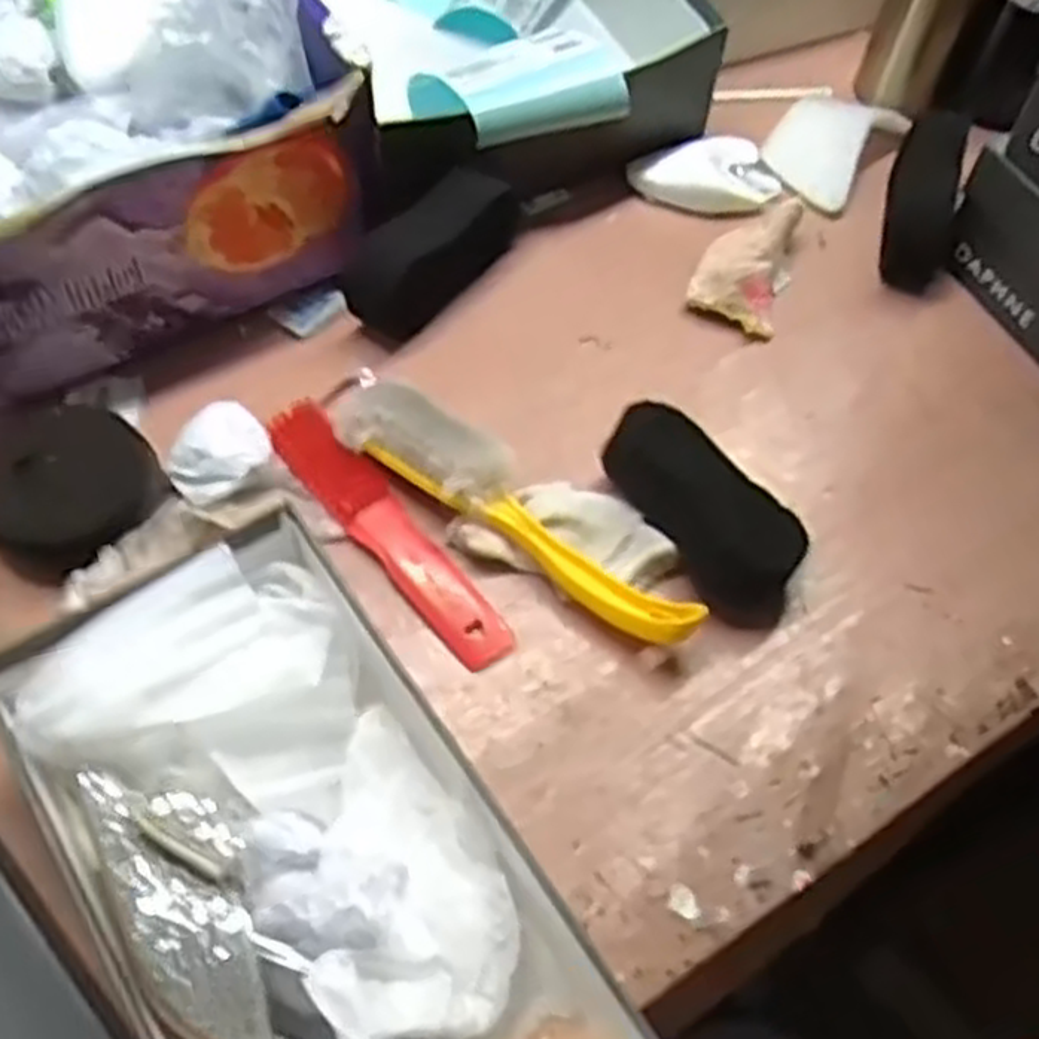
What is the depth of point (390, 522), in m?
0.584
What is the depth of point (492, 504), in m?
0.571
